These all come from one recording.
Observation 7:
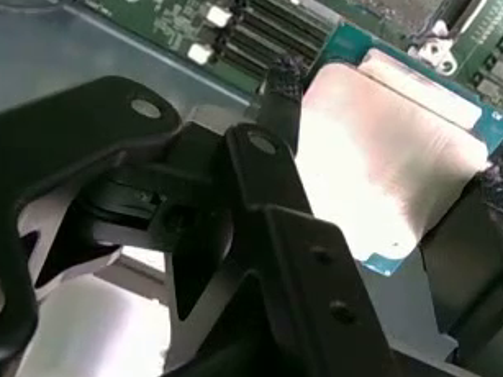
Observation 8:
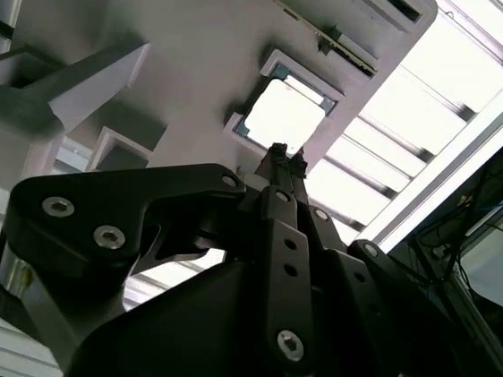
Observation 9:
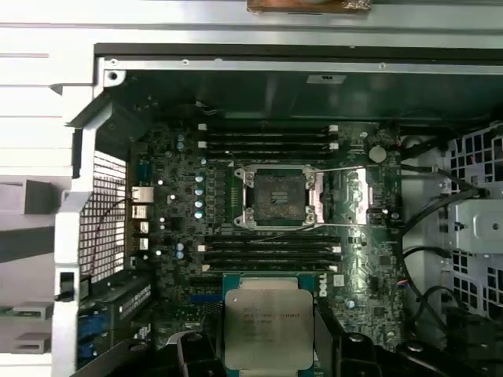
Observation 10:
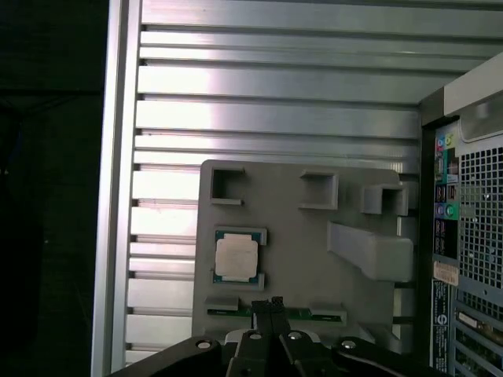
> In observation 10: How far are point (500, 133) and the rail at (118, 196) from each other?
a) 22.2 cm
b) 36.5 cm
b) 36.5 cm
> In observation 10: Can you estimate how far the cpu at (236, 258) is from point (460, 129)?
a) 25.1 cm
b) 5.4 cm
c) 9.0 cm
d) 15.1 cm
a) 25.1 cm
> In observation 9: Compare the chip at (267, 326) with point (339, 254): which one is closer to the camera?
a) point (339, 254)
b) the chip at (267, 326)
b) the chip at (267, 326)
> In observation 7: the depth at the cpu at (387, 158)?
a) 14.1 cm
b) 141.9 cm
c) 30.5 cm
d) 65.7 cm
a) 14.1 cm
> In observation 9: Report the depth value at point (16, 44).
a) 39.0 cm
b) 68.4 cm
a) 39.0 cm
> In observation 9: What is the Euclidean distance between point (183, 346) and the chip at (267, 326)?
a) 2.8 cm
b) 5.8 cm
b) 5.8 cm
